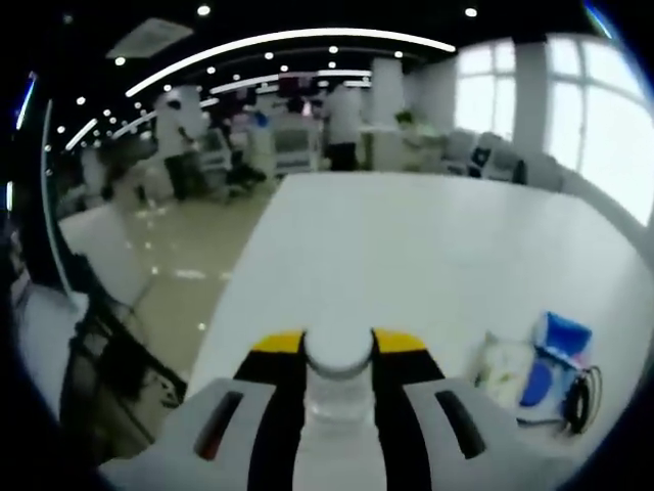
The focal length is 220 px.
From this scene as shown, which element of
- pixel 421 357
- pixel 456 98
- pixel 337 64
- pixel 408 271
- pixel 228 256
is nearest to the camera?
pixel 421 357

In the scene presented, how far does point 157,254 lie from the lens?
174.7 cm

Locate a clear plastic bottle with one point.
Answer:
(338, 353)

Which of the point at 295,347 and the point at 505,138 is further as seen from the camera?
the point at 505,138

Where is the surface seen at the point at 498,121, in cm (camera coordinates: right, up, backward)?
(256.6, 187.6, -231.6)

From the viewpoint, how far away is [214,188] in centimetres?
280.8

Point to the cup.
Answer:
[339,399]

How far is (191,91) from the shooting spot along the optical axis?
339.1 cm

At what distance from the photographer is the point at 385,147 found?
2.77 meters

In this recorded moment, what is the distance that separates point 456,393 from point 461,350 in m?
0.26

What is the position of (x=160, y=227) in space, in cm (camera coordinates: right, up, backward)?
(-232.3, 17.2, -221.7)

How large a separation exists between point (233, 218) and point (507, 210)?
97.74 inches

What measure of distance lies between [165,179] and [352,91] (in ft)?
10.39

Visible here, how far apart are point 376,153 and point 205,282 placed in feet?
8.48

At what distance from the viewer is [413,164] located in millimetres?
2895

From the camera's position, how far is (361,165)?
311.4cm

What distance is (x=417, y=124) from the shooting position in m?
2.91

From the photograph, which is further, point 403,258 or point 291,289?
point 403,258

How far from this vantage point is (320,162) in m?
2.34
